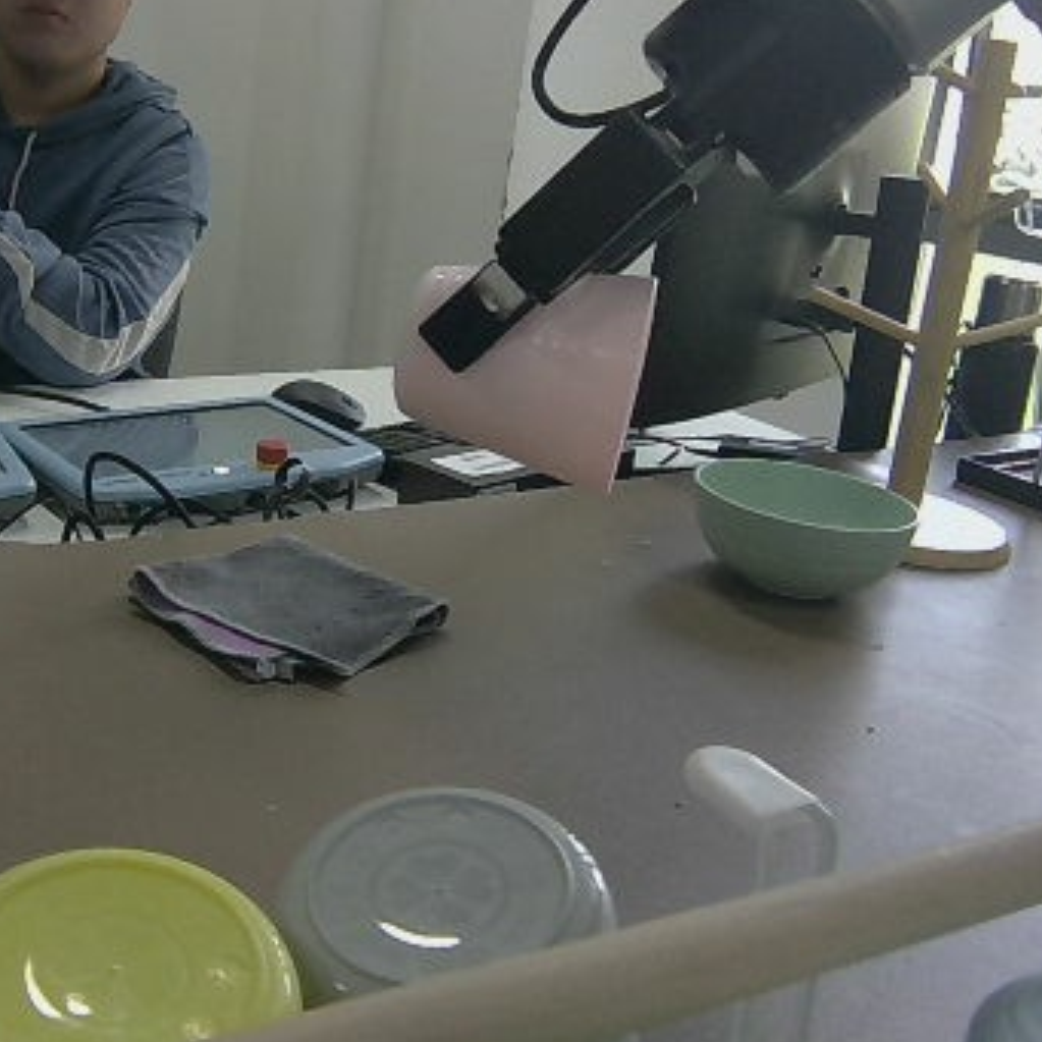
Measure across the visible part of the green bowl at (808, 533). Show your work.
Actual span ≈ 11.8 cm
Edges: (696, 510), (903, 551)
Apparent span = √((903 - 696)² + (551 - 510)²) = 211 px
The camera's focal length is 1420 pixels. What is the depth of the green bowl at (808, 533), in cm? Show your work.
Depth = focal length · actual span / apparent span = 1420 · 11.8 / 211 = 79.4 cm
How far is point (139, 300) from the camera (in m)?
1.433
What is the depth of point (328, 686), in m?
0.671
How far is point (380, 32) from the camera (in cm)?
275.9
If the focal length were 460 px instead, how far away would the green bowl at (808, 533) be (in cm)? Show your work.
Depth = focal length · actual span / apparent span = 460 · 11.8 / 211 = 25.7 cm
